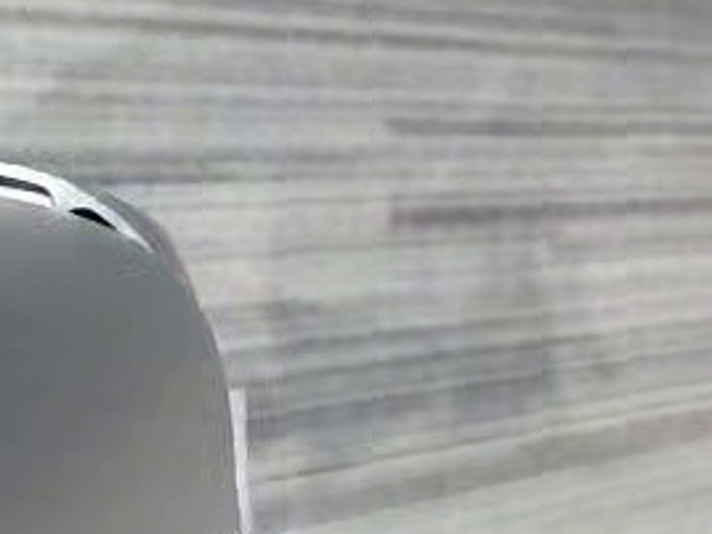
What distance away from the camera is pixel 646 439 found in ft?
2.291

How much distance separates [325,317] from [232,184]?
117mm

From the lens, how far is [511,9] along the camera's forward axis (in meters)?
0.632

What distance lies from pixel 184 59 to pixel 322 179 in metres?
0.123

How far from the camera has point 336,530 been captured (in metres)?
0.639

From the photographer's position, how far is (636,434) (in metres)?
0.696

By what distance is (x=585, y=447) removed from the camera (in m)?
0.685

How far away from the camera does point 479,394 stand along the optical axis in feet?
2.155

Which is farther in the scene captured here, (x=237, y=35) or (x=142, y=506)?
(x=237, y=35)

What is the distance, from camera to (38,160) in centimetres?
57.5

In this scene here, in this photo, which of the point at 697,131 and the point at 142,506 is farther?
the point at 697,131

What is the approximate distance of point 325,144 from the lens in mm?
613

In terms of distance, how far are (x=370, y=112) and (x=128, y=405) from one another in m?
0.466

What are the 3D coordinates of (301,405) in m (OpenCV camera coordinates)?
(-0.035, 0.098, 0.625)

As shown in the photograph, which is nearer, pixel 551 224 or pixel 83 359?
pixel 83 359

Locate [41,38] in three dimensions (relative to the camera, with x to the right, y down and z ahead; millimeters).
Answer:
(-195, -149, 567)

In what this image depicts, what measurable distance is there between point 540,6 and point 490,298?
247 mm

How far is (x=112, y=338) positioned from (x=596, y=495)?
23.51 inches

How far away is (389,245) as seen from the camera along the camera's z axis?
2.064 feet

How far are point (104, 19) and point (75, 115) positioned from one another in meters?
0.066

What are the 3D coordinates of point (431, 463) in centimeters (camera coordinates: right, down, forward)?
(6.1, 15.2, 65.1)
